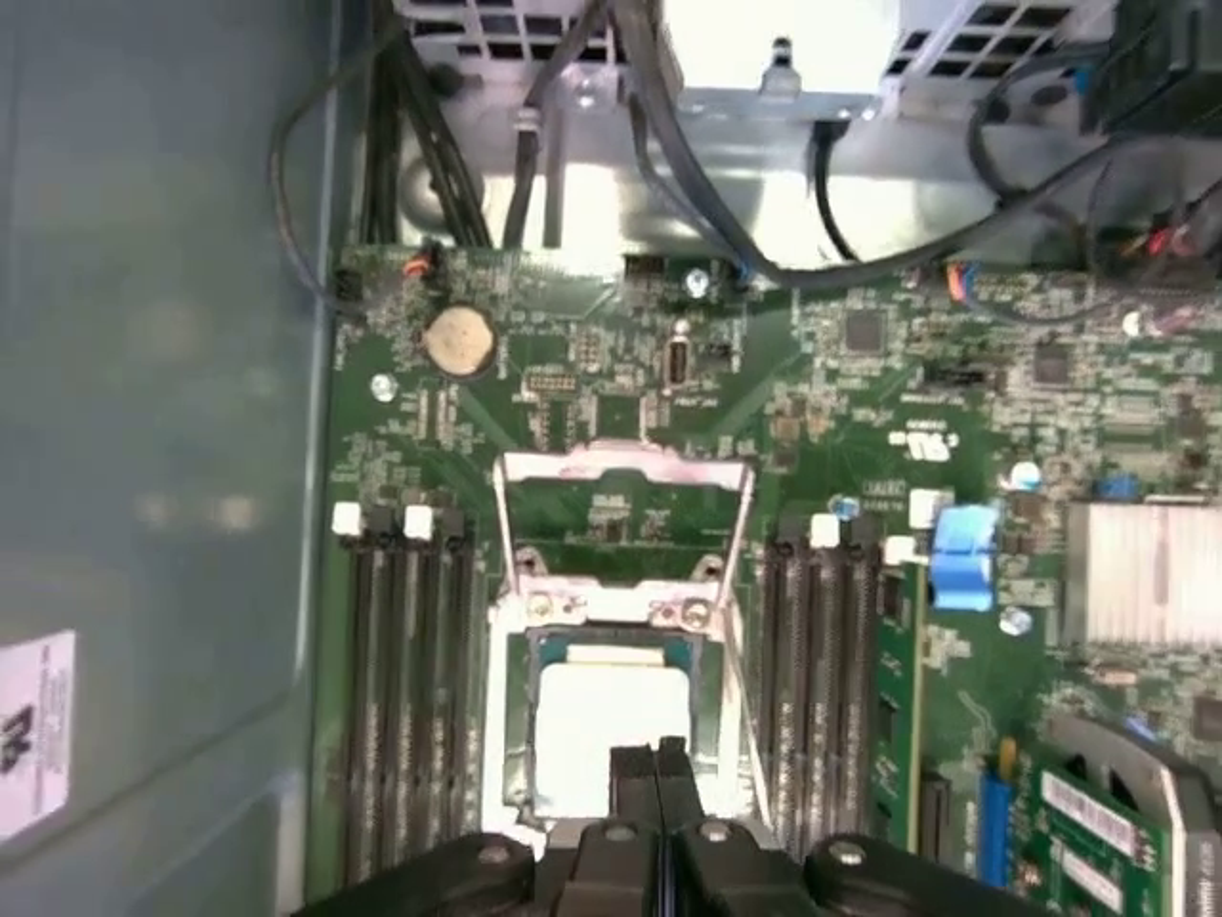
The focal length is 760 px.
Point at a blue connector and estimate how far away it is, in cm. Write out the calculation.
Location: (965, 533)
Edge pixels: (960, 609), (967, 504)
Apparent size = √((967 - 960)² + (609 - 504)²) = 105 px
True size ≈ 3.1 cm
Distance = focal length × true size / apparent size = 760 × 3.1 / 105 = 22.4 cm
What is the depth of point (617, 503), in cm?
23.0
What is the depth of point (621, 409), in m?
0.231
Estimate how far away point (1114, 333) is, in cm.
23.0
